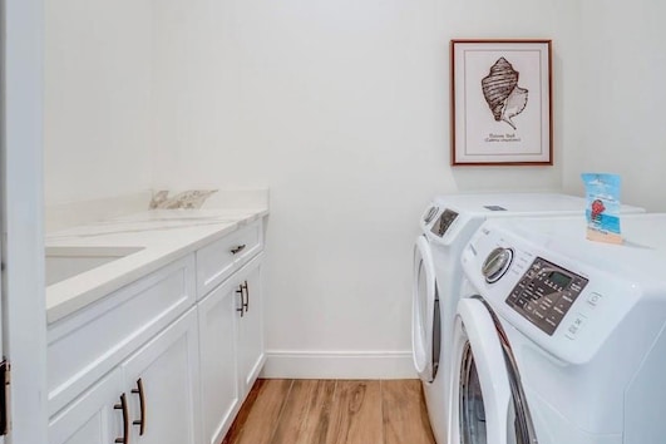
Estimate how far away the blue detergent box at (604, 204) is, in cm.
87.8
